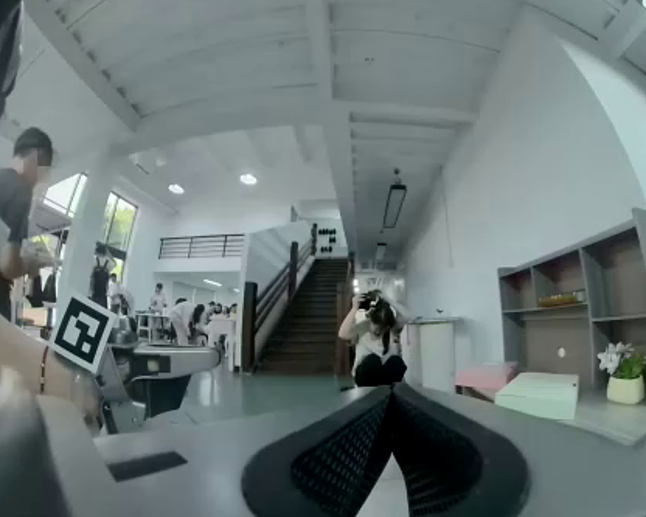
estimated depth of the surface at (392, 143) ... 236.0 centimetres
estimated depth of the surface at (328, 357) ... 351.0 centimetres
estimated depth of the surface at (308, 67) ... 160.1 centimetres
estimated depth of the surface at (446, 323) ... 166.7 centimetres
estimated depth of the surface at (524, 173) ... 100.8 centimetres
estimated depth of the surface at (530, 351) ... 89.8 centimetres
